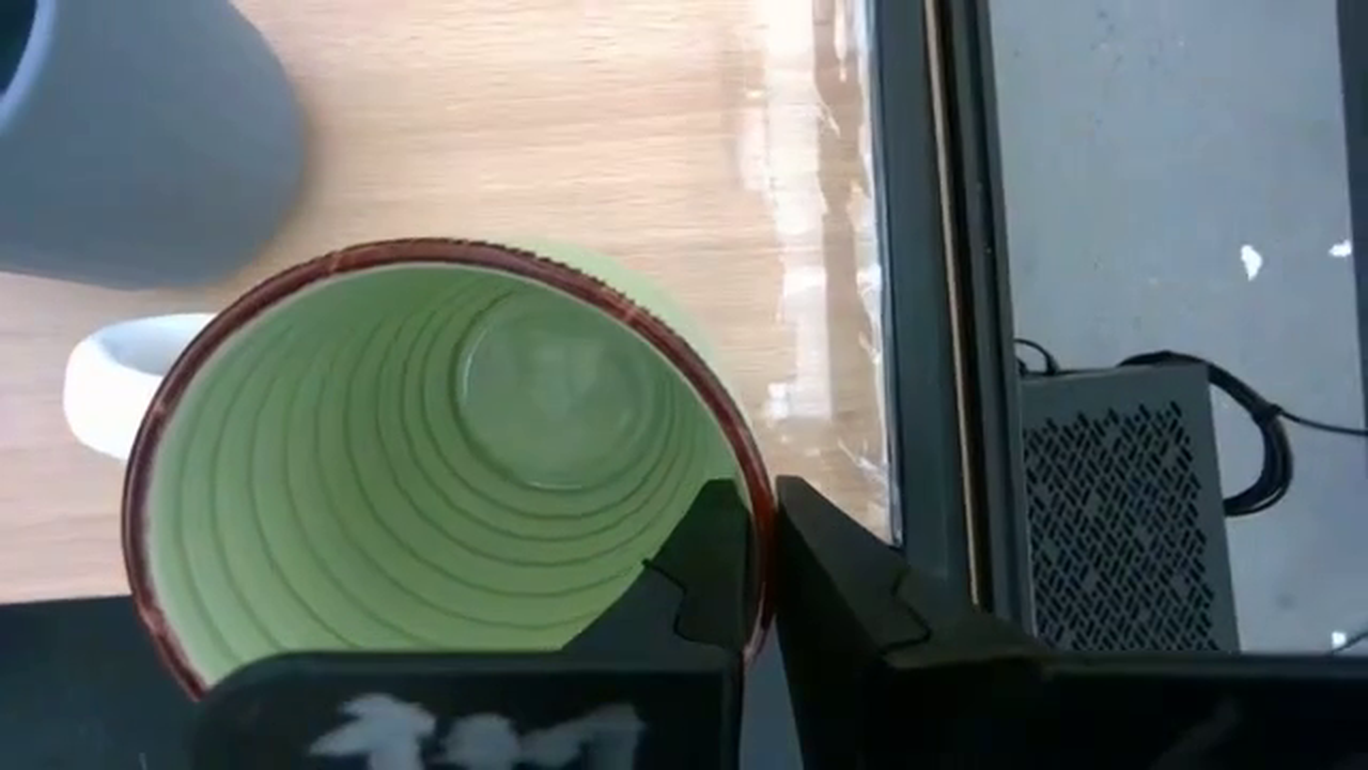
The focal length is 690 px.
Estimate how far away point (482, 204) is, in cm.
20.2
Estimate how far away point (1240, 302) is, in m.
1.196
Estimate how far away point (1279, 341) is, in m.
1.202
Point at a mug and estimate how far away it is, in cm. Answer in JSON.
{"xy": [439, 428], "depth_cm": 14.7}
